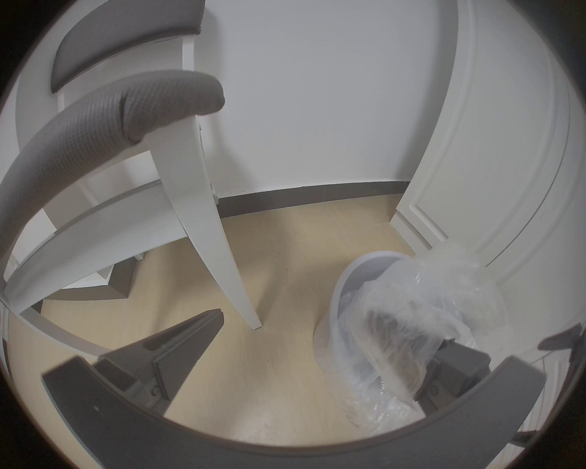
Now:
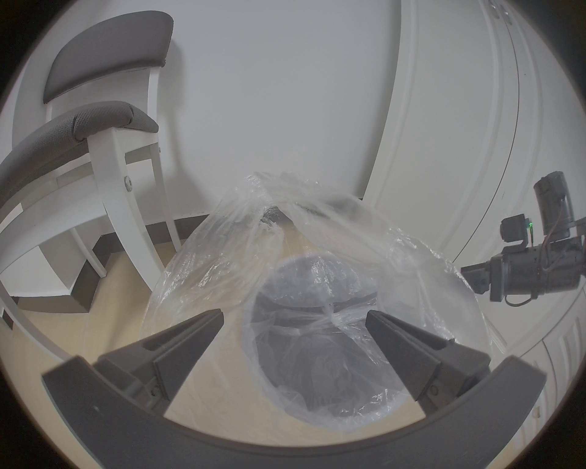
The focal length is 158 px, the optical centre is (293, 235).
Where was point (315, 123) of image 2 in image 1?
[365, 102]
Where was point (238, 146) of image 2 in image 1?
[285, 124]
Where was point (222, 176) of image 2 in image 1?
[266, 155]
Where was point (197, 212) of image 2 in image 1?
[238, 191]
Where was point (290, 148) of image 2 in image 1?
[338, 127]
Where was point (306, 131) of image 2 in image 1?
[356, 110]
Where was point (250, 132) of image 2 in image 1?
[298, 108]
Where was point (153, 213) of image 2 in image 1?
hidden
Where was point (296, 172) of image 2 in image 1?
[342, 153]
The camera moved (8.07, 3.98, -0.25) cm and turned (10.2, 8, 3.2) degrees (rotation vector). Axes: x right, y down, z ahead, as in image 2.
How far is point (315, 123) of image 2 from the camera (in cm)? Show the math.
Match in image 1: (365, 102)
Lens distortion: too large to triangulate
Depth ≈ 53.4 cm
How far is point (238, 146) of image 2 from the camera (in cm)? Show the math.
Match in image 1: (285, 124)
Lens distortion: too large to triangulate
Depth ≈ 47.8 cm
